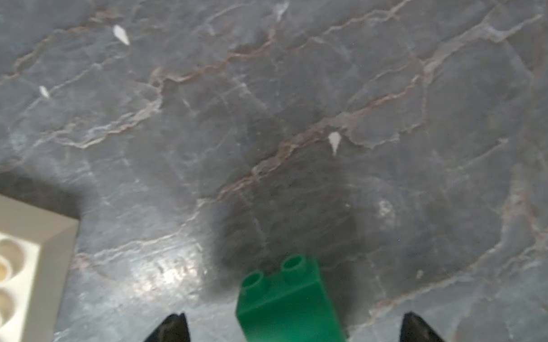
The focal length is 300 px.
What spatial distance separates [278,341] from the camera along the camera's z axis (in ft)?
0.344

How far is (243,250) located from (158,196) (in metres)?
0.036

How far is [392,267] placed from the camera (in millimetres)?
118

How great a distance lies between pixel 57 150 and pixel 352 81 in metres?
0.105

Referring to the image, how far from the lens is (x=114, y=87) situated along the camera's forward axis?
10.7 cm

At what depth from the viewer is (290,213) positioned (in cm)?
11.5

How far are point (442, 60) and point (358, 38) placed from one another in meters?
0.031

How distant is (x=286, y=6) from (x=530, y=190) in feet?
0.368

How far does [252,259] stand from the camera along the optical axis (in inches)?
4.68

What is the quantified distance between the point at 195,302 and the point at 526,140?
0.139 meters

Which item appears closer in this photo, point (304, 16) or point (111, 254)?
point (304, 16)

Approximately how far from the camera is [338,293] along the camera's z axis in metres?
0.121

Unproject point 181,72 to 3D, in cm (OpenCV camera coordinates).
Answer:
(-3.1, -3.1, 10.5)

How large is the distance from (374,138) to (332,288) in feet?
0.190

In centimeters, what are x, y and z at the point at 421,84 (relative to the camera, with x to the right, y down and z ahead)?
(5.3, -2.9, 10.3)

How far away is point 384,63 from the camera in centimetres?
10.2

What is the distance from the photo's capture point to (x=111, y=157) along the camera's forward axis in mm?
112

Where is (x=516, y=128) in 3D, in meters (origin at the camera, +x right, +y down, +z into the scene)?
(0.090, -0.015, 0.105)

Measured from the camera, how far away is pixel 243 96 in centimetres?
10.6
